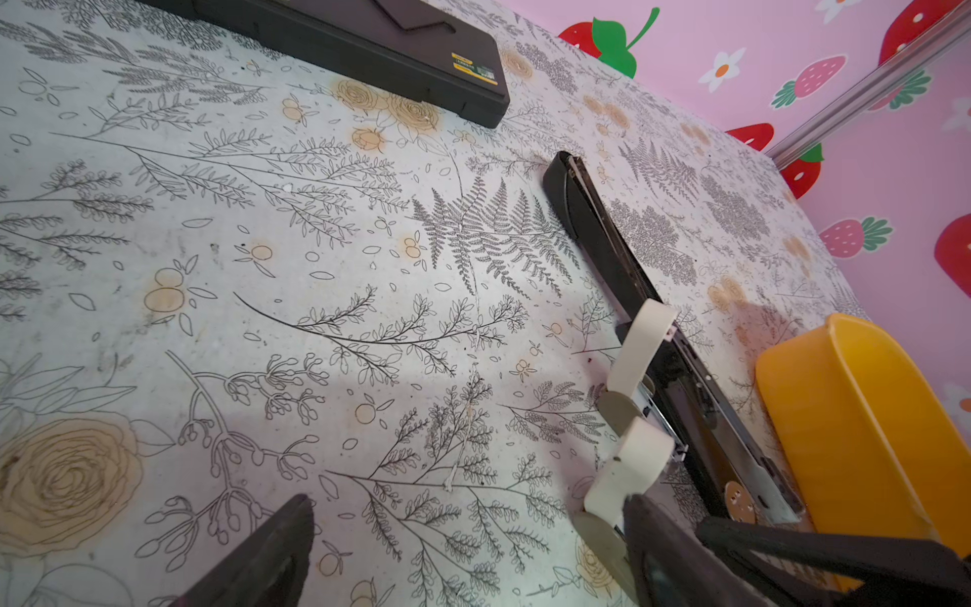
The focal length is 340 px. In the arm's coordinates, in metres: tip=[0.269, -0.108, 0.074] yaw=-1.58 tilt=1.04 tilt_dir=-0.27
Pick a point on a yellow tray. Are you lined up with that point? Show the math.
Yellow tray: at (834, 435)
Where the gripper would land, going straight down: (406, 519)
Error right in the image ≈ 0.307 m
Error up in the image ≈ 0.049 m
Image right, in the arm's axes = (cos(yaw), sin(yaw)) = (cos(-1.58), sin(-1.58)) = (-0.009, -1.000)
Image up, in the arm's axes = (-sin(yaw), cos(yaw)) = (1.000, -0.009)
Move = error right · image right + error up · image up = 0.307 · (-0.009, -1.000) + 0.049 · (1.000, -0.009) = (0.046, -0.307) m
New position = tip + move = (0.269, -0.108) + (0.046, -0.307) = (0.315, -0.415) m
Distance to move = √(0.046² + (-0.307)²) = 0.310 m
Lined up (within 0.02 m)? 0.310 ≥ 0.02, so no
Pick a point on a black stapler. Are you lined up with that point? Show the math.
Black stapler: at (733, 473)
Where the gripper would land, going straight down: (406, 519)
Error right in the image ≈ 0.214 m
Error up in the image ≈ 0.023 m
Image right, in the arm's axes = (cos(yaw), sin(yaw)) = (cos(-1.58), sin(-1.58)) = (-0.009, -1.000)
Image up, in the arm's axes = (-sin(yaw), cos(yaw)) = (1.000, -0.009)
Move = error right · image right + error up · image up = 0.214 · (-0.009, -1.000) + 0.023 · (1.000, -0.009) = (0.021, -0.214) m
New position = tip + move = (0.269, -0.108) + (0.021, -0.214) = (0.290, -0.322) m
Distance to move = √(0.021² + (-0.214)²) = 0.215 m
Lined up (within 0.02 m)? 0.215 ≥ 0.02, so no
